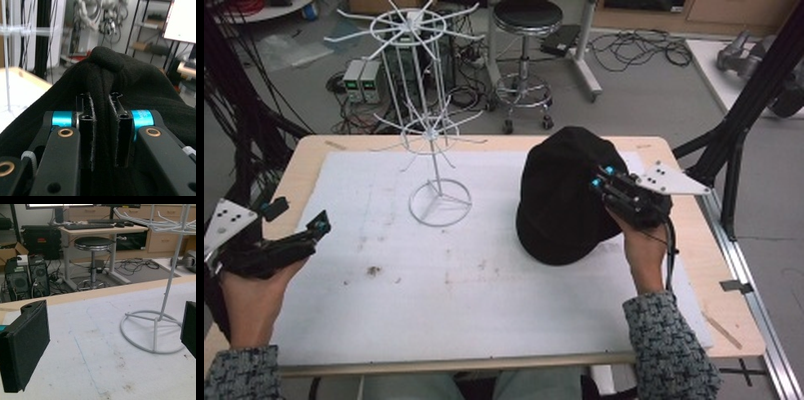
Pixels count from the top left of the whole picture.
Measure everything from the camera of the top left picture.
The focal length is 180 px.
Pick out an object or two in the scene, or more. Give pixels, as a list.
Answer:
- black cap (135, 82)

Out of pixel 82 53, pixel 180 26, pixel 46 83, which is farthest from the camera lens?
pixel 82 53

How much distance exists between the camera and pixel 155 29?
311.7cm

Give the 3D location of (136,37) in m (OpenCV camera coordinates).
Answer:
(0.699, -1.116, 3.336)

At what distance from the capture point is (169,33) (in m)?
1.571

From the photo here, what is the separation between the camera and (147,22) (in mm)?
3172

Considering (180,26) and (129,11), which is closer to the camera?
(180,26)

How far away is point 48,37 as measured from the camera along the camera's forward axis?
1.425 m

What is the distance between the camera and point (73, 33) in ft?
10.163

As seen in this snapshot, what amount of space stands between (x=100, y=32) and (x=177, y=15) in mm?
1772

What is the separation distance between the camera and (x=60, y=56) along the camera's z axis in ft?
10.123

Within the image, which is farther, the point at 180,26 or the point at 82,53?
the point at 82,53

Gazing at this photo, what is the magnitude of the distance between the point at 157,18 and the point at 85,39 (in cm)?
124.6

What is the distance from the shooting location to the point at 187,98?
1861 mm

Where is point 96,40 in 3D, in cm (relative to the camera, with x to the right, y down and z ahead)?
(-3.0, -105.4, 326.0)

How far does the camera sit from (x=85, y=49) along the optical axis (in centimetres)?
320.5

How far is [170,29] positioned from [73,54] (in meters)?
1.937

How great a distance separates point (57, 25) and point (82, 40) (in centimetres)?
61.7
